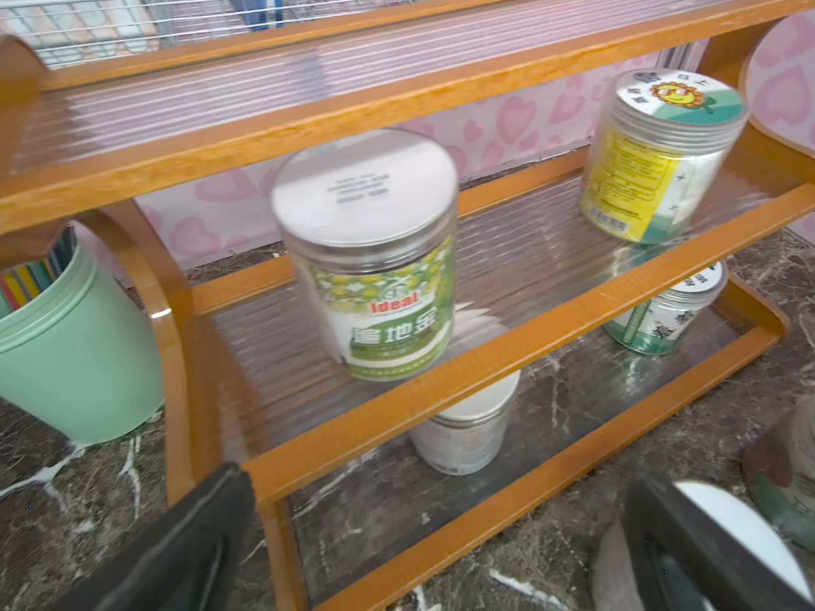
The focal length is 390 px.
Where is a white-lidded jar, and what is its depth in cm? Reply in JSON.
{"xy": [367, 192], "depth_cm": 16.6}
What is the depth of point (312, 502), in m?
0.318
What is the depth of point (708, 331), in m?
0.404
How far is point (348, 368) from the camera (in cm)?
21.4
